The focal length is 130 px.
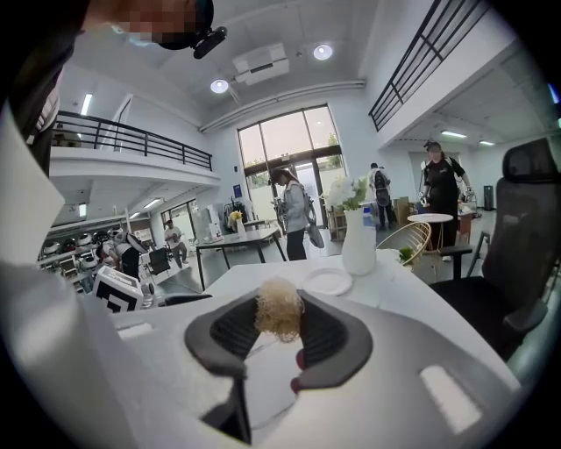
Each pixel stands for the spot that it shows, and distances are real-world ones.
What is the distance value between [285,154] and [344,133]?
6.765 ft

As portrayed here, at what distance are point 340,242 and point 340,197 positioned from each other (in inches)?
111.54

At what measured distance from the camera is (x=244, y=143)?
4407 mm

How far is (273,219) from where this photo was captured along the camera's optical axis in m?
4.605

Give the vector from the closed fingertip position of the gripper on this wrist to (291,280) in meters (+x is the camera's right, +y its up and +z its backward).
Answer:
(0.040, -0.137, -0.323)

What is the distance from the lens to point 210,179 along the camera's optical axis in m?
4.231

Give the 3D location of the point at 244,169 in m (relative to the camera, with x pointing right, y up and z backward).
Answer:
(-1.337, 1.998, -4.531)

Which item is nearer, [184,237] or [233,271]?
[233,271]

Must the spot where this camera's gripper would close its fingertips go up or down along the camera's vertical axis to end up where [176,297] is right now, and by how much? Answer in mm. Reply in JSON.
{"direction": "down", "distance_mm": 75}

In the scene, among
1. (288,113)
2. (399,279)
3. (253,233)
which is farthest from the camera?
(288,113)

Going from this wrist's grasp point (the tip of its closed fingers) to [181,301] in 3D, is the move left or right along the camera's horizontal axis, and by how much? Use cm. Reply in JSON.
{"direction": "left", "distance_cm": 16.8}

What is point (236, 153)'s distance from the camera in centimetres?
431.7

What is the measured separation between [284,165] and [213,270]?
381.0cm

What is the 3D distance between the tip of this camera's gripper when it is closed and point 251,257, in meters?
3.271

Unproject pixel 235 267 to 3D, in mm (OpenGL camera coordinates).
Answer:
(-229, -215, -619)

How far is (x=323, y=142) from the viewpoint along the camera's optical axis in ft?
12.868

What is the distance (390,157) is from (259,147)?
4475mm

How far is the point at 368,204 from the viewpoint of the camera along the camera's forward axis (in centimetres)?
340.0

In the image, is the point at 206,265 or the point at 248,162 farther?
the point at 248,162

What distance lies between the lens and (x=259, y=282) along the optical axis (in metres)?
0.451

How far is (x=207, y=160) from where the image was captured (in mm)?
4328

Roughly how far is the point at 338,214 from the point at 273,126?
12.747ft

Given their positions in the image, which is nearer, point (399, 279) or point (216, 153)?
point (399, 279)

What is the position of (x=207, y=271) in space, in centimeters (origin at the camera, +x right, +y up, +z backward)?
(-173.3, -109.6, -275.7)

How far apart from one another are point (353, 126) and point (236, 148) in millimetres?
4094

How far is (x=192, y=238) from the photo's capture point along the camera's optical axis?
17.014 feet

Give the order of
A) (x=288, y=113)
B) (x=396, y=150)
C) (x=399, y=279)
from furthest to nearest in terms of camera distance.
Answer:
(x=288, y=113), (x=396, y=150), (x=399, y=279)
